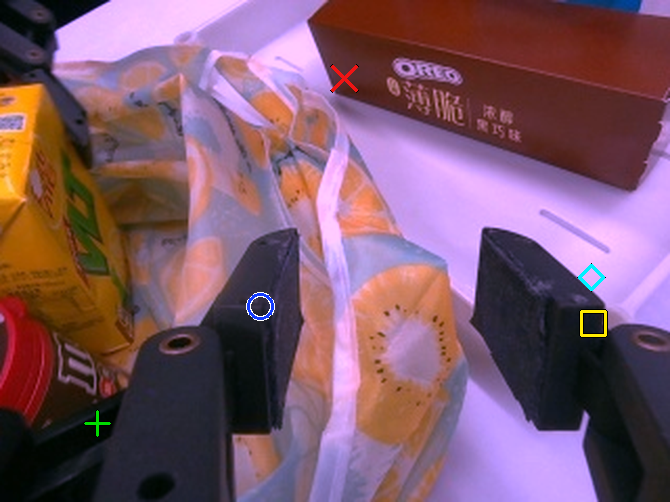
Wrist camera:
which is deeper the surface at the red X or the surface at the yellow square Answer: surface at the red X
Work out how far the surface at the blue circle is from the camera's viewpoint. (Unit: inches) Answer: 2.8
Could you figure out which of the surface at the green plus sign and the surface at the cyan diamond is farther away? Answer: surface at the cyan diamond
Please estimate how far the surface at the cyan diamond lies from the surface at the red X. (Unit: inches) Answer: 7.0
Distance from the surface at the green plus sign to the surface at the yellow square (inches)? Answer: 3.0
